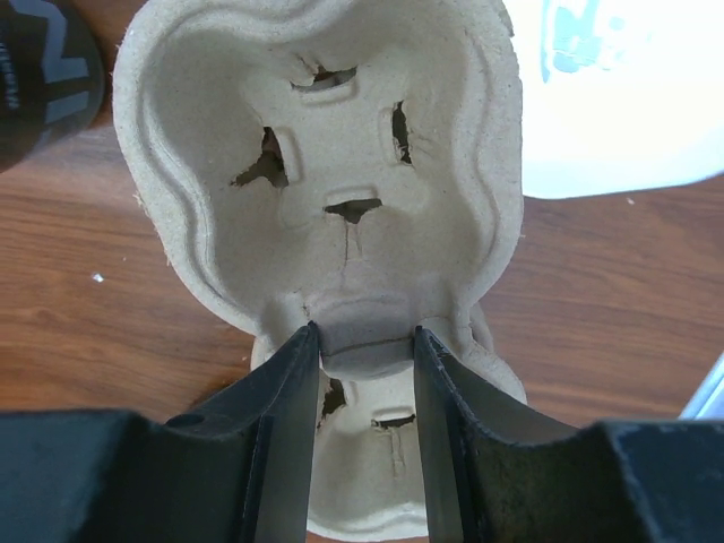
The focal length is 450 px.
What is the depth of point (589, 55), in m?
0.195
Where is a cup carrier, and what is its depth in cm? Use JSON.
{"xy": [328, 158], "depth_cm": 15.0}
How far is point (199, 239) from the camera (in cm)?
13.0
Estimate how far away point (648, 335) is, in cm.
26.6
